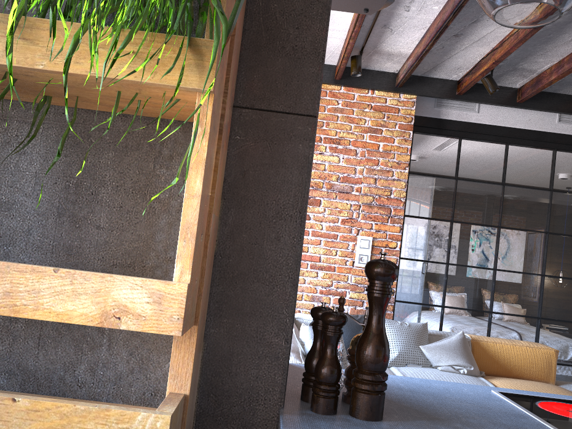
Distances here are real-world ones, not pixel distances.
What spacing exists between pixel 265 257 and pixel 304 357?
1.88 meters

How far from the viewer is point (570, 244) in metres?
4.80

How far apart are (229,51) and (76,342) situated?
540 mm

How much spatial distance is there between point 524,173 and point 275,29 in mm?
4425

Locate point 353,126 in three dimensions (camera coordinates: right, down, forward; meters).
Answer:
(0.57, -0.75, 4.62)

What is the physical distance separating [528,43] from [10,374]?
3835mm

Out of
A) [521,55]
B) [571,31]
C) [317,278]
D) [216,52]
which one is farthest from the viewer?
[317,278]

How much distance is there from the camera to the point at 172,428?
2.37ft

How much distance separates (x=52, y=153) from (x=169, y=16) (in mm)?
402

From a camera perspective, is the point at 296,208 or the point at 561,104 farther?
the point at 561,104

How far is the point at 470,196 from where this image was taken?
15.8 ft

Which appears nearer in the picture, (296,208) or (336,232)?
(296,208)

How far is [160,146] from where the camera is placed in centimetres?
94

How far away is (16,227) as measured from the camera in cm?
92

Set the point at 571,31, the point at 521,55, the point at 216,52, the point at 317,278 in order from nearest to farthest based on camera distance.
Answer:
1. the point at 216,52
2. the point at 571,31
3. the point at 521,55
4. the point at 317,278

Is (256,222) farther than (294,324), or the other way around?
(294,324)

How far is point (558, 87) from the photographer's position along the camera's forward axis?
4.50 m

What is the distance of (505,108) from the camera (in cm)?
484

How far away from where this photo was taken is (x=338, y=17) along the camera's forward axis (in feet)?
12.1

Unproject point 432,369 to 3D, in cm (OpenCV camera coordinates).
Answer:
(102, 108, 379)

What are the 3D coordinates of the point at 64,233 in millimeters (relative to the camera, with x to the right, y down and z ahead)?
(-375, 33, 922)

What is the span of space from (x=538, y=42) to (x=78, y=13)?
366 centimetres

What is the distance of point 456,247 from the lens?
477cm
